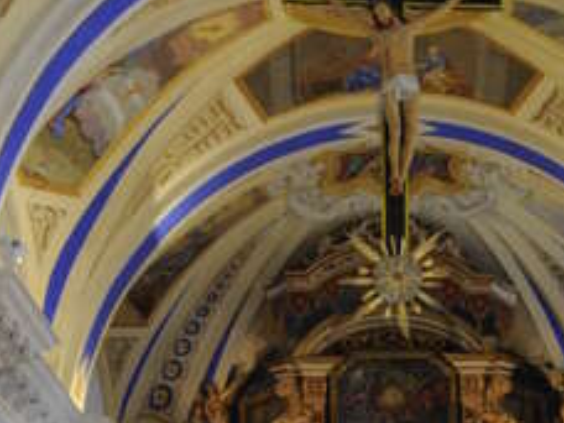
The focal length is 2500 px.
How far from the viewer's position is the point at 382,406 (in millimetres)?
29429

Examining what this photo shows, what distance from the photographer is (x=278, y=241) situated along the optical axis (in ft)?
87.5

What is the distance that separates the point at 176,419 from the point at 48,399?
30.0ft

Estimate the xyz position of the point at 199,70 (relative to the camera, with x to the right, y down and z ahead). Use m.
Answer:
(-0.67, -1.14, 20.37)

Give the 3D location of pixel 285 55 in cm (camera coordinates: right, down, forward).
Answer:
(3, -131, 2110)

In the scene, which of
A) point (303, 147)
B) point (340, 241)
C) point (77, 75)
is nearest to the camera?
point (77, 75)

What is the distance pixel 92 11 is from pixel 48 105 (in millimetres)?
897

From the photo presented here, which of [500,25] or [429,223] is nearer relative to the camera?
[500,25]

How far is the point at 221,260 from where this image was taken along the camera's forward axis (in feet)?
86.4

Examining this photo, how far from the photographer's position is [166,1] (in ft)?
61.5

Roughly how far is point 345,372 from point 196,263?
3970mm

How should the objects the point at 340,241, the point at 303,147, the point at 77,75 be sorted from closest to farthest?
the point at 77,75 → the point at 303,147 → the point at 340,241

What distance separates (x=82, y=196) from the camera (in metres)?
20.3

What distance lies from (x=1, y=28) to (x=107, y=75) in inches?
127

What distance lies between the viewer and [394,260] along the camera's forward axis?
20779 mm

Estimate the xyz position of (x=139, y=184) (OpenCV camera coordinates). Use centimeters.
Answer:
(-119, -23, 2108)

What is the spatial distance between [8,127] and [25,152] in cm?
248

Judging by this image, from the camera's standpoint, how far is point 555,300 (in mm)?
26986

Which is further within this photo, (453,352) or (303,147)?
(453,352)

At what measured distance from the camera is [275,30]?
66.7 ft

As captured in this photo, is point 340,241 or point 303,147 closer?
point 303,147

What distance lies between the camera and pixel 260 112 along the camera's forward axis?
21.8 meters

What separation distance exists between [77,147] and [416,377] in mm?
10308
